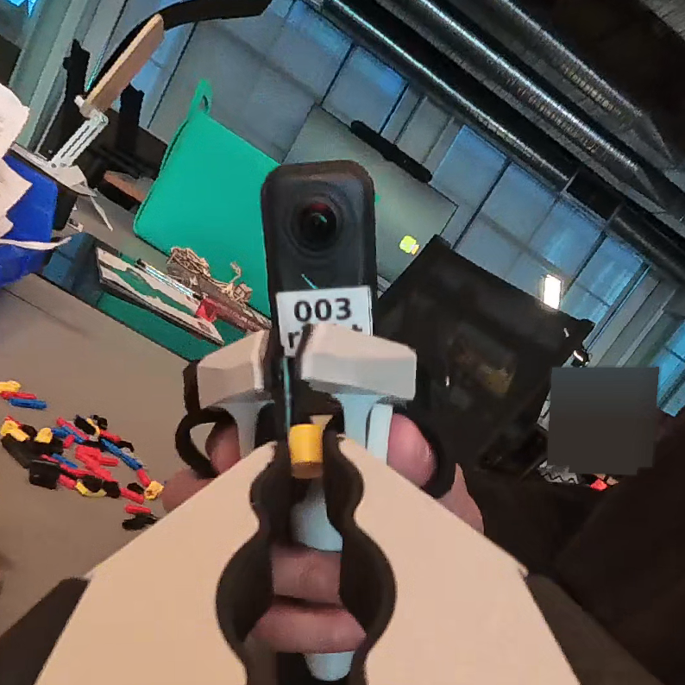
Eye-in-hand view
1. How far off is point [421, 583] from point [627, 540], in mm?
About 268mm
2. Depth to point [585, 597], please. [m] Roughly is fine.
About 0.31m
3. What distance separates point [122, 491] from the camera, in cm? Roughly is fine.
About 41cm
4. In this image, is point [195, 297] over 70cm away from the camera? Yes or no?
Yes
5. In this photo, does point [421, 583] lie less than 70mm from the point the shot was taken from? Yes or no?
No
